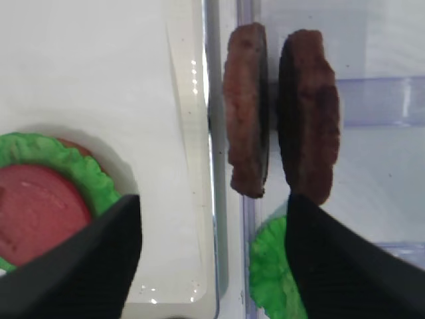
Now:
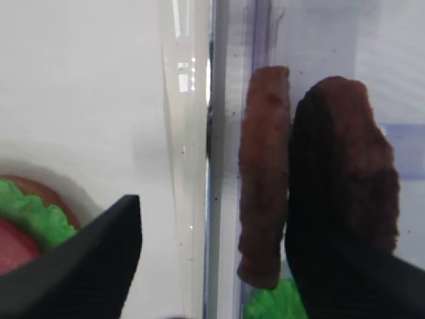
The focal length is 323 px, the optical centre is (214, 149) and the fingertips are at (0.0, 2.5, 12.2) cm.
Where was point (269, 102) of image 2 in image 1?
[243, 46]
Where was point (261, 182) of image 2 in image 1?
[238, 102]
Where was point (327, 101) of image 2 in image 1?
[291, 46]
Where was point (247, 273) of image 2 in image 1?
[236, 182]
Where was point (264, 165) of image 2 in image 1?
[239, 90]
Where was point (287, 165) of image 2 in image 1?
[257, 91]
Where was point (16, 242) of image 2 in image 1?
[61, 185]
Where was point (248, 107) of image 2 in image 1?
[228, 52]
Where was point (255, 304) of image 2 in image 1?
[259, 241]
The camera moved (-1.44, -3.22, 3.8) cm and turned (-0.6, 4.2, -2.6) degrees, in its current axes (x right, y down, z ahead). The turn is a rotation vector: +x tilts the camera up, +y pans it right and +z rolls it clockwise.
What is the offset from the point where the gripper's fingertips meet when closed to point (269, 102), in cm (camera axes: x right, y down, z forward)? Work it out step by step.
In image 1: (243, 46)
Lens distortion: small
With the camera's turn undone = (243, 46) rotated by (0.6, -4.2, 2.6) degrees = (224, 44)
Shift in y = 44 - 102 = -58 px
Pixels from centre = 44 - 149 = -105 px
Depth = (focal length * move down - pixels from centre * move ahead) / shift = (323 * (-3.22) - (-105) * 3.8) / (-58) = (-1040.06 - (-399)) / (-58) = -641.06 / (-58) = 11.1 cm
Right of the camera = (x - centre x) * depth / focal length = (269 - 214) * 11.1 / 323 = 1.9 cm
Down from the camera = (y - centre y) * depth / focal length = (102 - 149) * 11.1 / 323 = -1.6 cm
Offset = (right, down, depth) - fingertips = (1.9, -1.6, 11.1) - (0.0, 2.5, 12.2) = (1.9, -4.1, -1.1) cm
Is that point where the fingertips would close? no
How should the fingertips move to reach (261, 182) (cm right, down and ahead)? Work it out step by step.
In image 1: (238, 102)
Lens distortion: small
With the camera's turn undone = (238, 102) rotated by (0.6, -4.2, 2.6) degrees = (216, 99)
Shift in y = 99 - 182 = -83 px
Pixels from centre = 99 - 149 = -50 px
Depth = (focal length * move down - pixels from centre * move ahead) / shift = (323 * (-3.22) - (-50) * 3.8) / (-83) = (-1040.06 - (-190)) / (-83) = -850.06 / (-83) = 10.2 cm
Right of the camera = (x - centre x) * depth / focal length = (261 - 214) * 10.2 / 323 = 1.5 cm
Down from the camera = (y - centre y) * depth / focal length = (182 - 149) * 10.2 / 323 = 1.0 cm
Offset = (right, down, depth) - fingertips = (1.5, 1.0, 10.2) - (0.0, 2.5, 12.2) = (1.5, -1.5, -2.0) cm
Is that point where the fingertips would close? no
